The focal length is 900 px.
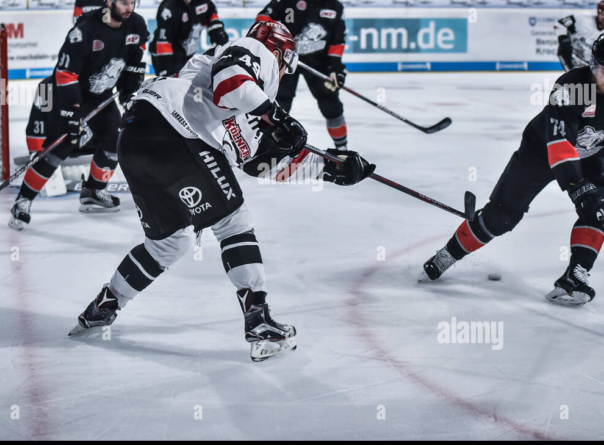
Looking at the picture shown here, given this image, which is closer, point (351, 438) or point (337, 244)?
point (351, 438)

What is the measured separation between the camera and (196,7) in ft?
21.3

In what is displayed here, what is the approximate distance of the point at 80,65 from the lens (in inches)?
178

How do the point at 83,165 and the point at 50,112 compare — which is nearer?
the point at 50,112

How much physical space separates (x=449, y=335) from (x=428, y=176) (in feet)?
9.14

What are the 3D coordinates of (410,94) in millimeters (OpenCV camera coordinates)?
(1165, -1365, 9567)

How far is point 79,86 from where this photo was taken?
14.7 ft

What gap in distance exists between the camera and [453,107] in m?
8.83

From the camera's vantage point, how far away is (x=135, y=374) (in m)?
2.77

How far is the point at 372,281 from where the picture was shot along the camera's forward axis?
376 cm

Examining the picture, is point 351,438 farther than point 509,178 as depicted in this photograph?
No

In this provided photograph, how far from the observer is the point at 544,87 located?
10357 mm

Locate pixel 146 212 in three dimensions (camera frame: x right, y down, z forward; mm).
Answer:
(-494, -31, 2828)

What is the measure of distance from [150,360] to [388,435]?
0.92 m

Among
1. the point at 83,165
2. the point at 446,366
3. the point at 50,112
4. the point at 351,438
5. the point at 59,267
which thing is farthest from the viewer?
the point at 83,165

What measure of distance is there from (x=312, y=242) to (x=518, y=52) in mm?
8317

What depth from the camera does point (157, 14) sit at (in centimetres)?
630

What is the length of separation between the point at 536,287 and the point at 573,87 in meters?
0.87

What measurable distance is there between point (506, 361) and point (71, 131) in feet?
8.33

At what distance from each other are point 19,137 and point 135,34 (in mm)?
2920

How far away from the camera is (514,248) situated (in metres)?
4.28

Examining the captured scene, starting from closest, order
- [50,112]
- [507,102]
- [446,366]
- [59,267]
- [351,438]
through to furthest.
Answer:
[351,438], [446,366], [59,267], [50,112], [507,102]

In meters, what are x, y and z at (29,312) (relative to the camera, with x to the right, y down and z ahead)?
(-1.03, 0.34, 3.36)
